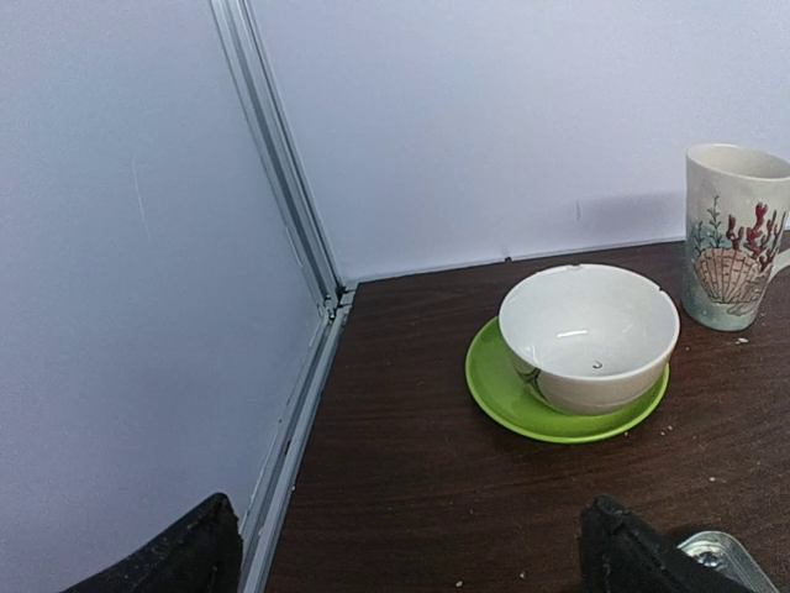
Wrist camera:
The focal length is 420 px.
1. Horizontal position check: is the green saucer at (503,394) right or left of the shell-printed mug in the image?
Left
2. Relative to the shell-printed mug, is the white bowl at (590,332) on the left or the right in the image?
Left
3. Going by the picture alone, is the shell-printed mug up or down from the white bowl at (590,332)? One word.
Up
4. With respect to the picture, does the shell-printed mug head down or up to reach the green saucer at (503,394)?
Down
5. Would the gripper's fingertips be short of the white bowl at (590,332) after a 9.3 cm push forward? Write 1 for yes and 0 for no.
1
